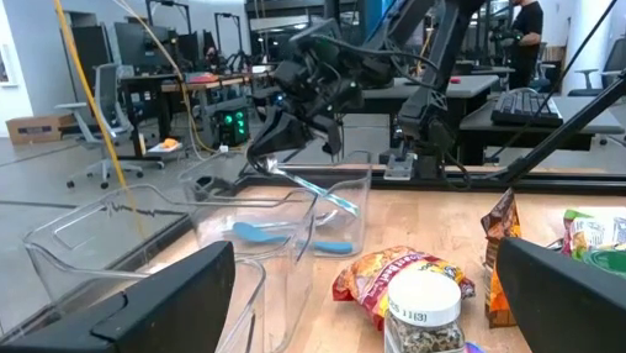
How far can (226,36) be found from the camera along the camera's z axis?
5120 millimetres

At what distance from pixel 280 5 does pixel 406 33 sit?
4.746m

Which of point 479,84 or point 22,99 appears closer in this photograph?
point 479,84

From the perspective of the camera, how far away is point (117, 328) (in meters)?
0.062

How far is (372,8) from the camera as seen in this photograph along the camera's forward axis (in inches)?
42.69

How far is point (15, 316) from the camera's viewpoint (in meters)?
0.373

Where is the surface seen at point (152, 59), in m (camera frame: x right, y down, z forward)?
(-1.533, -1.112, 3.865)

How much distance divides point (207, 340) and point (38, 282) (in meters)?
0.408

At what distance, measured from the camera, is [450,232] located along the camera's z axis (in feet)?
1.865

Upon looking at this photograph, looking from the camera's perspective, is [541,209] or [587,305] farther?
[541,209]

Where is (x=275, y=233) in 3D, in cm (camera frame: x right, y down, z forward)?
(-5.4, 8.3, 57.7)

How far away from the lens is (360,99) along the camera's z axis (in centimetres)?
65.4

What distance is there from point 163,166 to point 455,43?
149.08 inches

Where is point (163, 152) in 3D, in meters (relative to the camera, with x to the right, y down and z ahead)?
(-1.501, -0.241, 4.063)

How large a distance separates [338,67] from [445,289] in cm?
43.8

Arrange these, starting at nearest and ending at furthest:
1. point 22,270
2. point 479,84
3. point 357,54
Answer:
point 22,270
point 357,54
point 479,84

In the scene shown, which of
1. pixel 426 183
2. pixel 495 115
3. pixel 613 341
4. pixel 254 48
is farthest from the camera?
pixel 254 48

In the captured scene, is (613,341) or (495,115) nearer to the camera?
(613,341)

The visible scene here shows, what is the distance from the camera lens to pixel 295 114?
58.6cm

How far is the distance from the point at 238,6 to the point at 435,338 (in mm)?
5500

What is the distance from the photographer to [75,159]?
4.568m

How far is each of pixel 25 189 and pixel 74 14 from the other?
2.507 meters

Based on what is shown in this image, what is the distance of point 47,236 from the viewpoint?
401 mm
